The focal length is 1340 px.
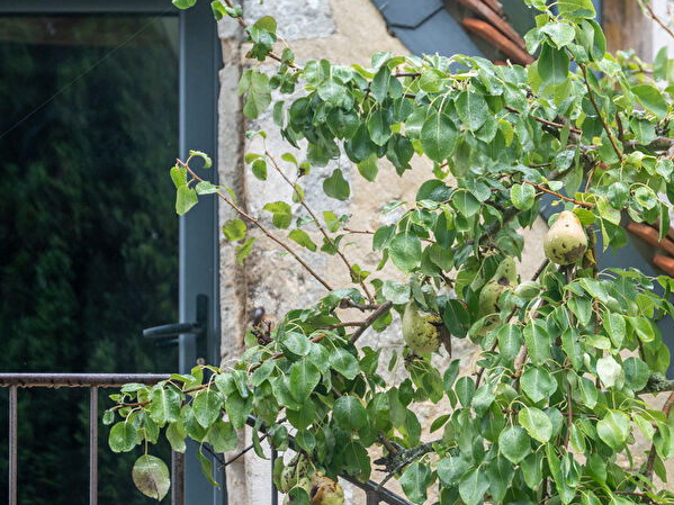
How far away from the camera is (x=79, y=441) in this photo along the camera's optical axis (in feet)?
13.3

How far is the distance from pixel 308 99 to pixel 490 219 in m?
0.39

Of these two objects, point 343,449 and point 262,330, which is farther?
point 262,330

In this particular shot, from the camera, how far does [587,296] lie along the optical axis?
197 cm

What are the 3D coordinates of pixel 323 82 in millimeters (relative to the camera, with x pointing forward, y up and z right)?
(2282, 286, -20)

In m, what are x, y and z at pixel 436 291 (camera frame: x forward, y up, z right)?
(2.34, -0.07, 0.17)

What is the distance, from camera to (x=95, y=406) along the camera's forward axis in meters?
2.80

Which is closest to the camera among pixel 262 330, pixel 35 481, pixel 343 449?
pixel 343 449

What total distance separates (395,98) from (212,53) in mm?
1931

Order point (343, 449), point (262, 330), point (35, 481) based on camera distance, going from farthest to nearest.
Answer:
point (35, 481) → point (262, 330) → point (343, 449)

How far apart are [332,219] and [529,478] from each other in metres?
0.77

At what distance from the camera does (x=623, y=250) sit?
118 inches

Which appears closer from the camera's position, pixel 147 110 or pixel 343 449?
pixel 343 449

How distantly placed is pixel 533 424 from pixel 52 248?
2650 mm

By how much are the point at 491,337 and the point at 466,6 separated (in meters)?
1.36

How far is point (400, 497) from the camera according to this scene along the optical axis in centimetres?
305

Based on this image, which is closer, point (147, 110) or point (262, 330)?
point (262, 330)

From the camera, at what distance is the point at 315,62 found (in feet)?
7.50

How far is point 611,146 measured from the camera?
2172 mm

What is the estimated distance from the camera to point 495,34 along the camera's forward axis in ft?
10.1

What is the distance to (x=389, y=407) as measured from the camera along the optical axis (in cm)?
232

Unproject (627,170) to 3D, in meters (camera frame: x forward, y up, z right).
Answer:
(2.16, 0.13, 0.47)

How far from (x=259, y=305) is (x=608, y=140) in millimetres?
1388
